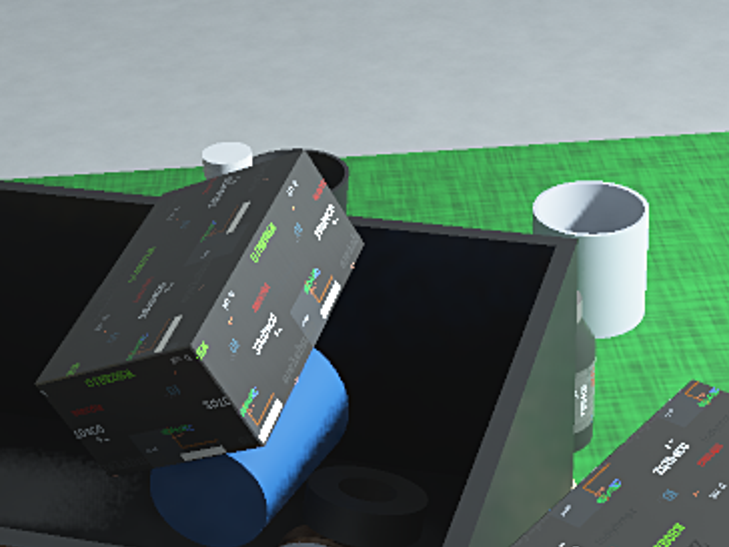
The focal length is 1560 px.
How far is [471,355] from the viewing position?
2.927 ft

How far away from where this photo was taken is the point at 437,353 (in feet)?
2.947

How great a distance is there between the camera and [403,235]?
2.835 ft

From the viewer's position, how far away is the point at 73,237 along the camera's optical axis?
3.058 feet

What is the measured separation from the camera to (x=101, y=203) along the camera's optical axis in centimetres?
91.3

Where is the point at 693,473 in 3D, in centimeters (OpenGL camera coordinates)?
(10.2, -6.2, -47.9)

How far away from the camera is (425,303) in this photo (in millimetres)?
883

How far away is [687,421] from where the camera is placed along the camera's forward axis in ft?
1.648

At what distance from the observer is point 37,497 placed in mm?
945

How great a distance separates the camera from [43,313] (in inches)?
38.16

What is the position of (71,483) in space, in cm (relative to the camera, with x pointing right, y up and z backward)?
(-17.8, -12.8, -95.5)
